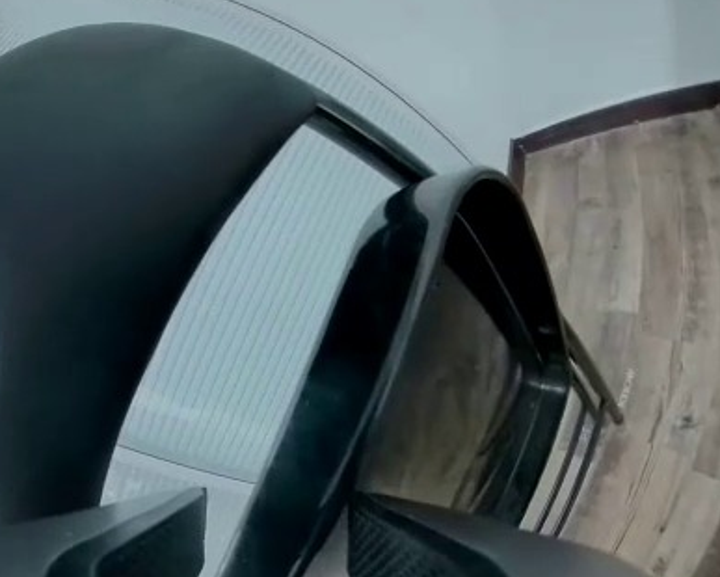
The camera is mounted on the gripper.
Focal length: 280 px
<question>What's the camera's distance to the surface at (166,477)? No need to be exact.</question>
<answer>about 16in</answer>
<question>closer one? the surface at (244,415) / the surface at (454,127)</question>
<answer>the surface at (244,415)</answer>
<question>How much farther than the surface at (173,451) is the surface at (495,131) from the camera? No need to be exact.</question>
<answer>about 23in</answer>
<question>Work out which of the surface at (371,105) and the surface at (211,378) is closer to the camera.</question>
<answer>the surface at (211,378)</answer>
